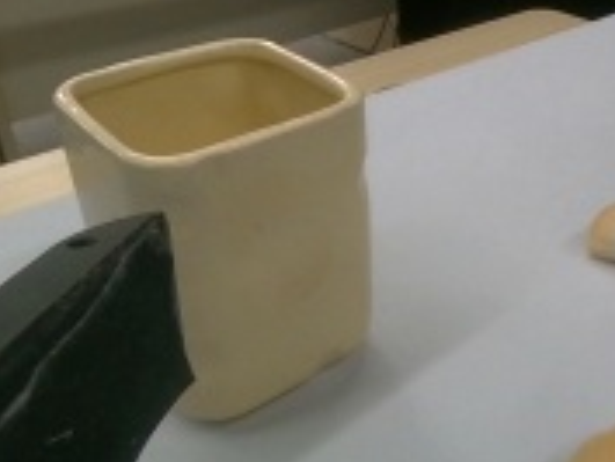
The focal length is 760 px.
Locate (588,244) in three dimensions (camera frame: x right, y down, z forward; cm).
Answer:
(13.1, 0.7, 33.7)

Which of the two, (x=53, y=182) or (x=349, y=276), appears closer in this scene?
(x=349, y=276)

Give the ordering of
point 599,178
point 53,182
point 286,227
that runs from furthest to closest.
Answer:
point 53,182, point 599,178, point 286,227

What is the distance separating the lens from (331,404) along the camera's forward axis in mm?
282

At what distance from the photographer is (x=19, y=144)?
5.090 ft

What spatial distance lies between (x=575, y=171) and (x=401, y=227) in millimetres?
112

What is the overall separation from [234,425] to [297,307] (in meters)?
0.051

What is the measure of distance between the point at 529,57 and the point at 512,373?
13.30 inches

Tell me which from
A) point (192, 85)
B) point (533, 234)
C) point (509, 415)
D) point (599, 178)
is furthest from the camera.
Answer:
point (599, 178)

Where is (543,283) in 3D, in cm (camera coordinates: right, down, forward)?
(10.6, 2.4, 32.7)

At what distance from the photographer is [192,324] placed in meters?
0.248

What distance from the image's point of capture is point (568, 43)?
22.42 inches

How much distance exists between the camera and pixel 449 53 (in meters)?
0.615

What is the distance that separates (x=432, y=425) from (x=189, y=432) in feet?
0.278

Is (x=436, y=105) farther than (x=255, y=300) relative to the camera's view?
Yes

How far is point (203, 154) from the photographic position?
0.716 ft

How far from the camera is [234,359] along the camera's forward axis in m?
0.259

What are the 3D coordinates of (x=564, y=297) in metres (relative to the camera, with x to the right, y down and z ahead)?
(0.112, 0.029, 0.318)

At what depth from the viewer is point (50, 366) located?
6.9 centimetres

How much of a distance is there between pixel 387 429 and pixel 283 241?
0.079m

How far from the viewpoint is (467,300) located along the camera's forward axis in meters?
0.322

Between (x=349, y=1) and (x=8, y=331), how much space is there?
189.6cm

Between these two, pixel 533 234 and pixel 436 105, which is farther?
pixel 436 105
